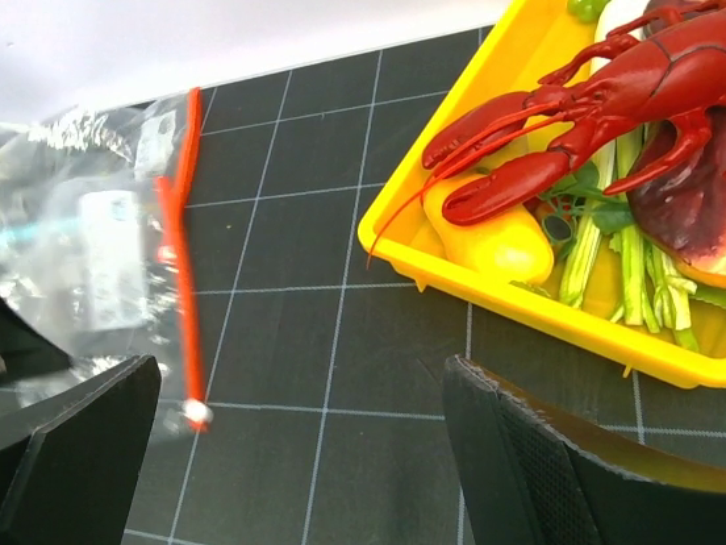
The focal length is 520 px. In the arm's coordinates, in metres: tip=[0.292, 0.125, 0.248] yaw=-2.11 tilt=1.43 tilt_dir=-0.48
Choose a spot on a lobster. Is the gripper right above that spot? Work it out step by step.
Lobster: pixel (666, 77)
Spot straight below the gripper: (437, 508)
Error right in the picture ≈ 0.177 m
Error up in the picture ≈ 0.206 m
Picture right, in the arm's axes = (cos(yaw), sin(yaw)) = (cos(-2.11), sin(-2.11)) = (-0.513, -0.858)
Picture up, in the arm's axes = (-sin(yaw), cos(yaw)) = (0.858, -0.513)
Move = error right × picture right + error up × picture up = 0.177 × (-0.513, -0.858) + 0.206 × (0.858, -0.513) = (0.086, -0.258) m
New position = tip + move = (0.292, 0.125) + (0.086, -0.258) = (0.378, -0.133) m
Distance to move = √(0.086² + (-0.258)²) = 0.272 m
Lined up (within 0.02 m)? 0.272 ≥ 0.02, so no
